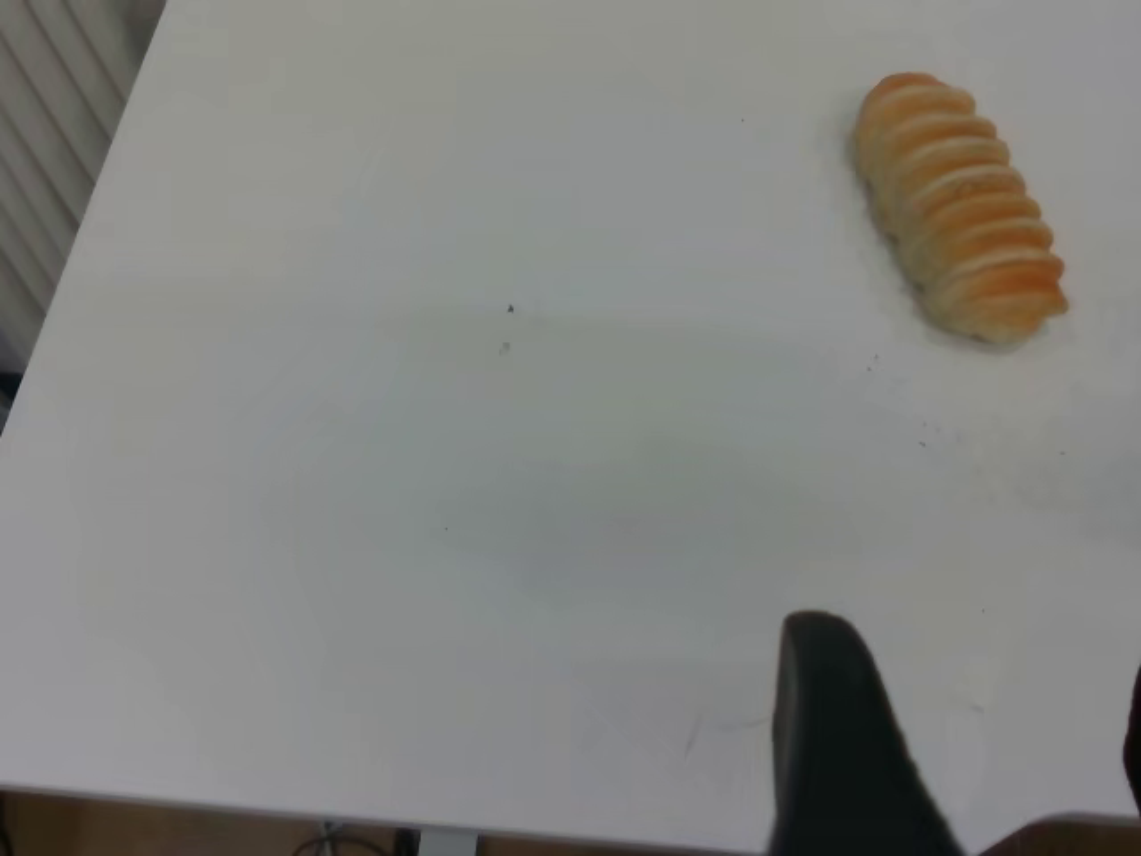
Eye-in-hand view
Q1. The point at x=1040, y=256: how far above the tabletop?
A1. Its height is 3.4 centimetres.

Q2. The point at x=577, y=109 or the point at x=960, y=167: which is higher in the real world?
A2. The point at x=960, y=167 is higher.

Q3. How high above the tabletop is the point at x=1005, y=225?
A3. It's 3.8 centimetres up.

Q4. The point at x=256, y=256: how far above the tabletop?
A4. Its height is 0.0 centimetres.

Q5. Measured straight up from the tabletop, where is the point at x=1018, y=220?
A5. Its height is 3.7 centimetres.

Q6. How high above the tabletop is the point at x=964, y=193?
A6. It's 3.6 centimetres up.

